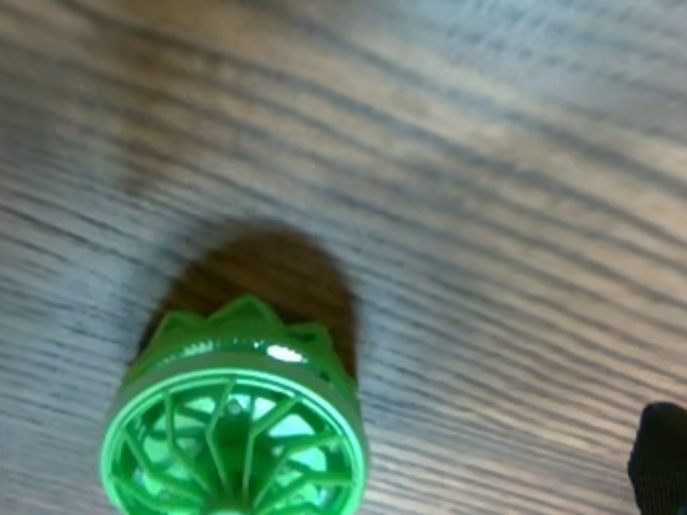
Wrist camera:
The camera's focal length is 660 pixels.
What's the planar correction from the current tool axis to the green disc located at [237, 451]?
Left by 0.014m, down by 0.022m.
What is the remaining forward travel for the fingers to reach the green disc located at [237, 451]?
0.015m.
